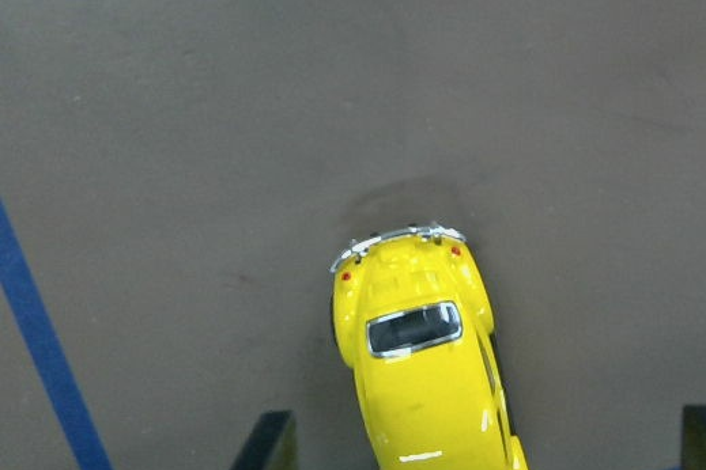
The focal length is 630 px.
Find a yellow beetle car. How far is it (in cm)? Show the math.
Location: (412, 315)
Edges: (358, 398), (496, 366)
Size in pixels = √((496 − 358)² + (398 − 366)²) = 142 px
Actual size ≈ 3.9 cm
Depth = focal length × actual size ÷ size in pixels = 630 × 3.9 ÷ 142 = 17.3 cm
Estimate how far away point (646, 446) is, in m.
0.22
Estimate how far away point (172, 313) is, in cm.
19.9
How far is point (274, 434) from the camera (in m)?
0.13
